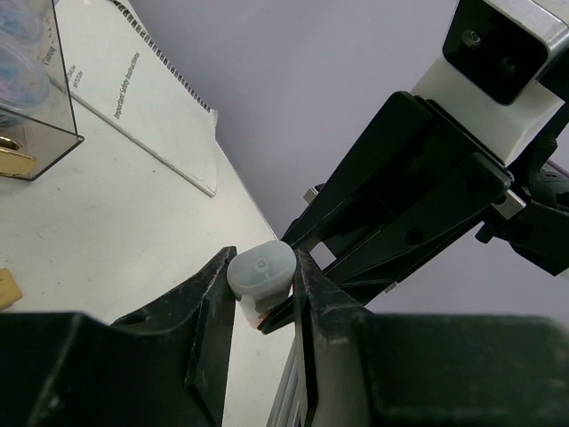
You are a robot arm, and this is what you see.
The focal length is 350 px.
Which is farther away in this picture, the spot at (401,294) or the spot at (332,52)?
the spot at (401,294)
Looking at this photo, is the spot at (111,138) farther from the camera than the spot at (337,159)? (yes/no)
no
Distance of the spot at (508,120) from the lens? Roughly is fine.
approx. 15 cm
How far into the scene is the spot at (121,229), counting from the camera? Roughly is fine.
approx. 33 cm
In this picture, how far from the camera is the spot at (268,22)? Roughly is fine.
approx. 56 cm
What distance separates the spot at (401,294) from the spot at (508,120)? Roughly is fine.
approx. 58 cm
